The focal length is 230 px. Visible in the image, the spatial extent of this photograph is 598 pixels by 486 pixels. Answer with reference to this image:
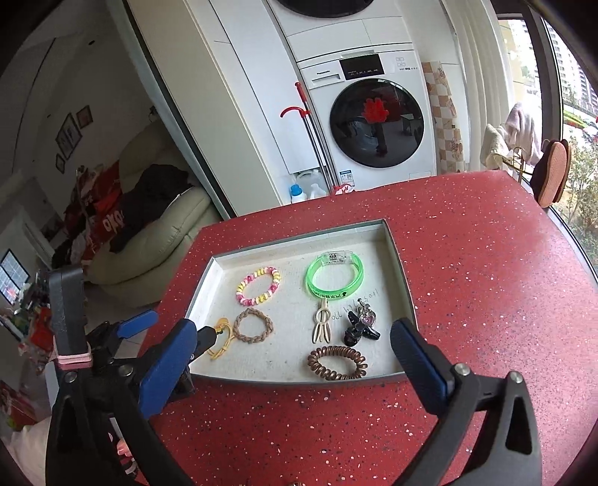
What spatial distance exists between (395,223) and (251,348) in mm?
281

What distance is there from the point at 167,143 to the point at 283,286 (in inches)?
56.35

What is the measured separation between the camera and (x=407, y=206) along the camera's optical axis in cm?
35.6

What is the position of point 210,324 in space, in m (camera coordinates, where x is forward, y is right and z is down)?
(0.323, -0.125, 0.105)

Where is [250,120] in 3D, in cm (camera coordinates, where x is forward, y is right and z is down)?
(88.5, -18.9, -59.7)

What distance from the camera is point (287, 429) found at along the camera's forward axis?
18.4 cm

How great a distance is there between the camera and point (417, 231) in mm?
308

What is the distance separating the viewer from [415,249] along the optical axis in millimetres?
288

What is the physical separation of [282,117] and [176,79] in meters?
0.591

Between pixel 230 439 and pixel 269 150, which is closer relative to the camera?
pixel 230 439

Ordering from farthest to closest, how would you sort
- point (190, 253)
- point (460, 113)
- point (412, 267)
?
point (460, 113) > point (190, 253) > point (412, 267)

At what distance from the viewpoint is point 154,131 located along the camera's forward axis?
3.893 ft

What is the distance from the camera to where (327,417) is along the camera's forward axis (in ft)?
0.598

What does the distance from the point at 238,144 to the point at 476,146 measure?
46.04 inches

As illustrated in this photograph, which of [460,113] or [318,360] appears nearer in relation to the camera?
[318,360]

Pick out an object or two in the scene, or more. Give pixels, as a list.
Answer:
- brown coil hair tie (336, 362)

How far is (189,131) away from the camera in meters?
0.880

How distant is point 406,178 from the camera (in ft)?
3.754
